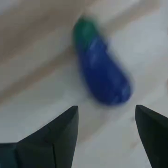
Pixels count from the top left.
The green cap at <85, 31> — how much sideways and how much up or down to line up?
Left: 16 mm / up: 53 mm
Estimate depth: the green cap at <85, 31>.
~100 mm
